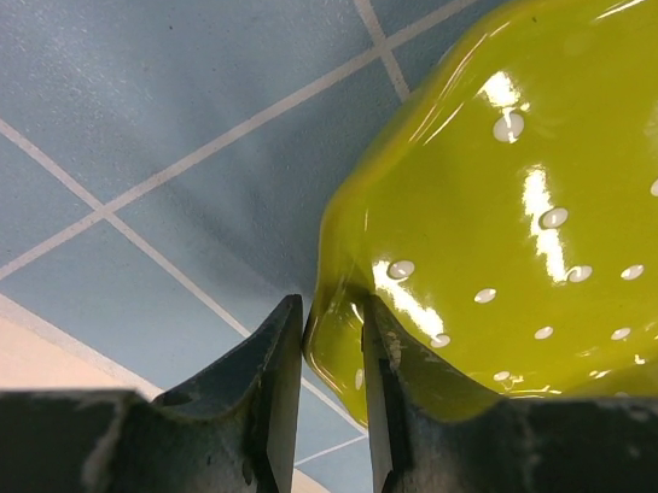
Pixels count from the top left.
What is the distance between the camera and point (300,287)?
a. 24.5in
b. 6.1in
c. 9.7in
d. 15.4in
b
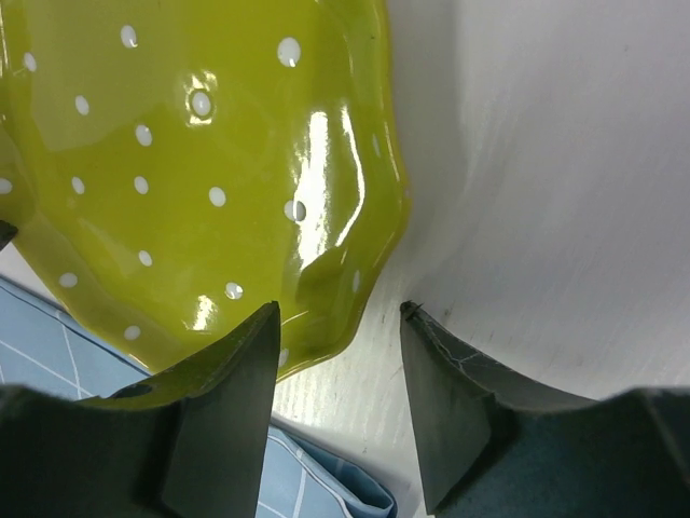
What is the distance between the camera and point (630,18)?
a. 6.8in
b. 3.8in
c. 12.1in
b
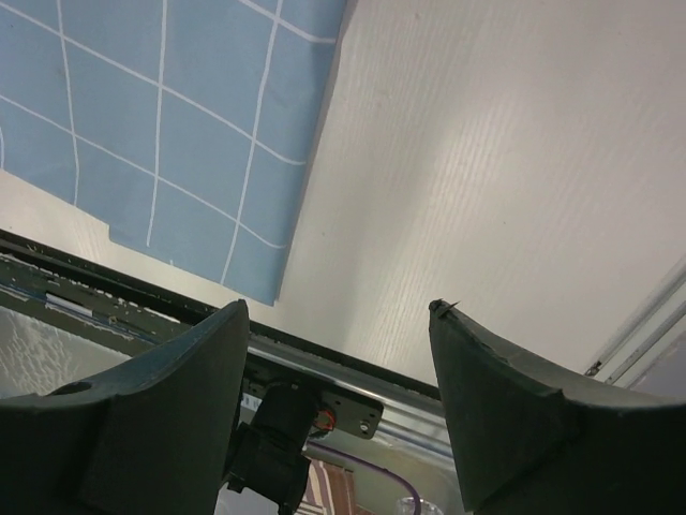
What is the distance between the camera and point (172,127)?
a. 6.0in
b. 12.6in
b
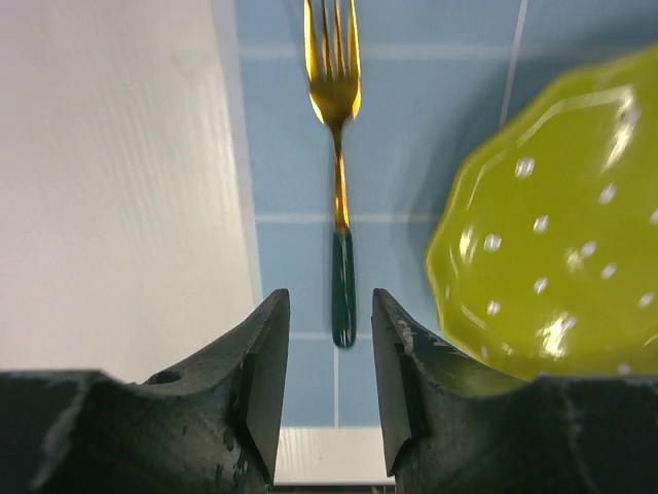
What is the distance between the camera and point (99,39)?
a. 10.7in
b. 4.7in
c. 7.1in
c
